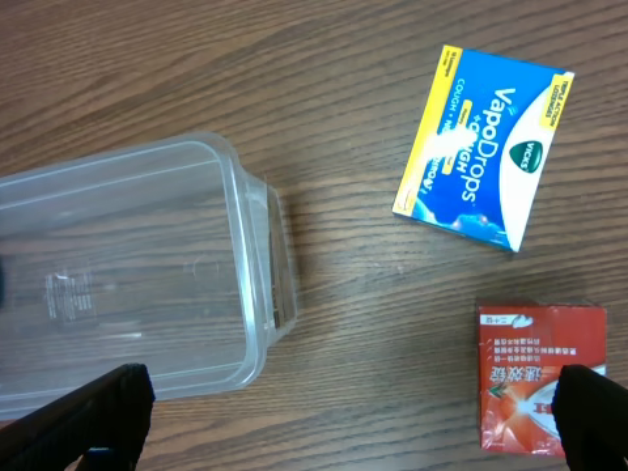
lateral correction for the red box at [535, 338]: right
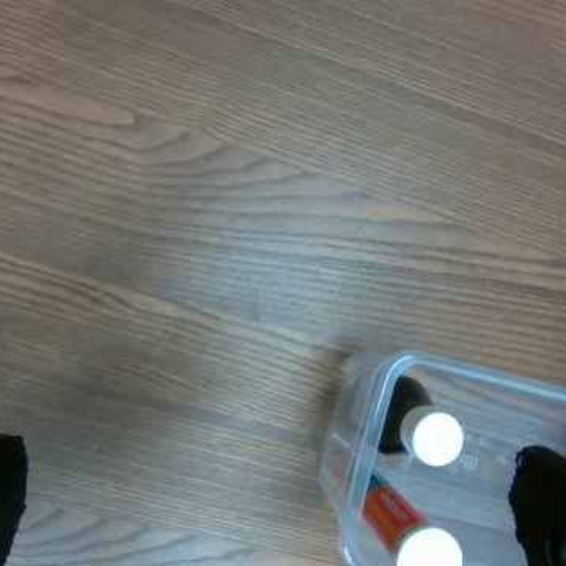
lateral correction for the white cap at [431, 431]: right
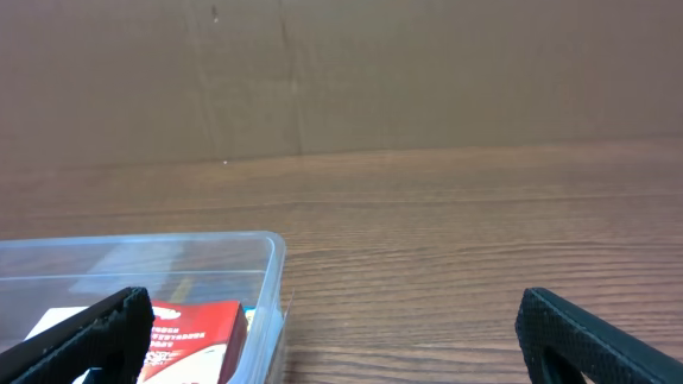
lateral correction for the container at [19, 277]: left
